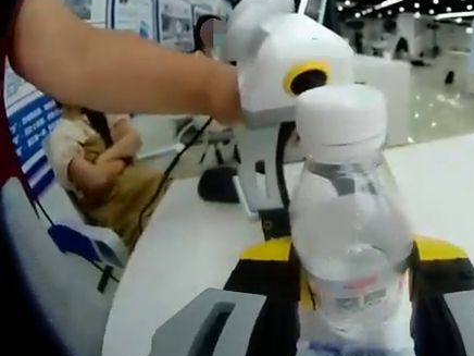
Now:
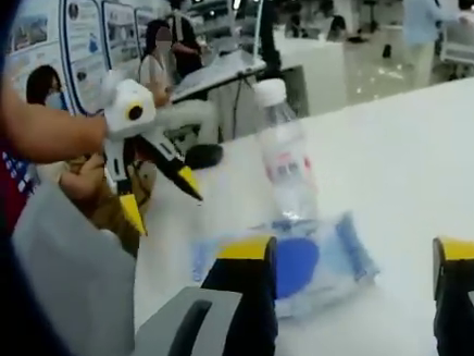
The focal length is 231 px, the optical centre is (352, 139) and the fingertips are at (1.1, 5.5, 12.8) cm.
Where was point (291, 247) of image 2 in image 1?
out of view
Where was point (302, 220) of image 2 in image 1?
[364, 349]
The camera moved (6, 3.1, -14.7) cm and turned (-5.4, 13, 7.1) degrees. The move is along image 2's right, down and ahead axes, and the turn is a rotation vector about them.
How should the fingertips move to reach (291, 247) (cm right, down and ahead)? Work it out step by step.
In image 1: out of view, so can't triangulate
Depth ≈ 23.3 cm
Right of the camera ≈ -6.9 cm
Down from the camera ≈ 12.2 cm
Offset = (right, down, depth) − fingertips = (-6.9, 12.2, 23.3) − (1.1, 5.5, 12.8) = (-8.0, 6.7, 10.5) cm
Would the fingertips close on that exact spot? no
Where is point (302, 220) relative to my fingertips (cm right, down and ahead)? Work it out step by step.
In image 1: (364, 349)
Lens distortion: too large to triangulate
Depth ≈ 27.5 cm
Right of the camera ≈ -6.3 cm
Down from the camera ≈ 10.3 cm
Offset = (right, down, depth) − fingertips = (-6.3, 10.3, 27.5) − (1.1, 5.5, 12.8) = (-7.4, 4.8, 14.7) cm
Would the fingertips close on that exact spot? no
